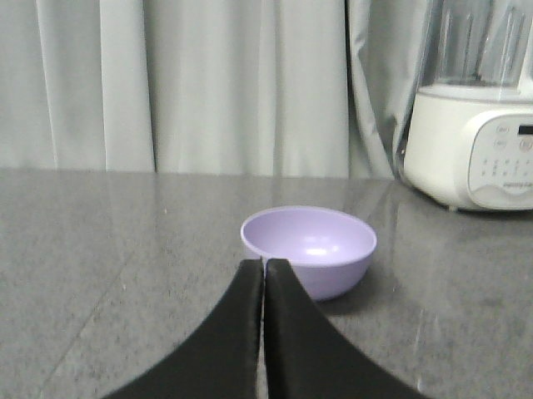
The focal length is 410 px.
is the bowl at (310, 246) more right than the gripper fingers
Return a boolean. true
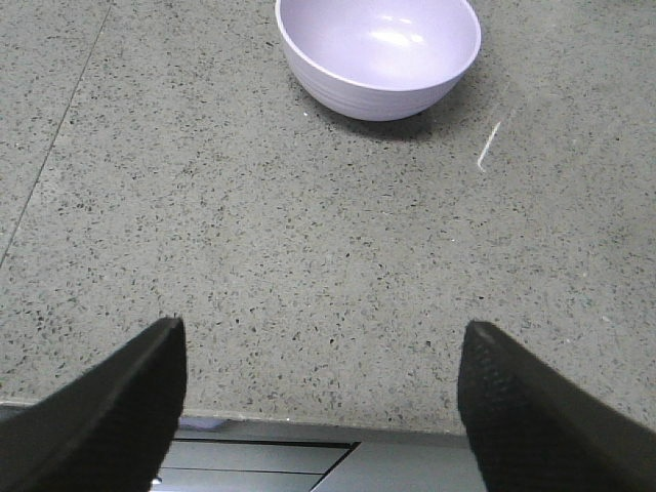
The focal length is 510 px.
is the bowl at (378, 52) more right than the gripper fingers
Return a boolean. true
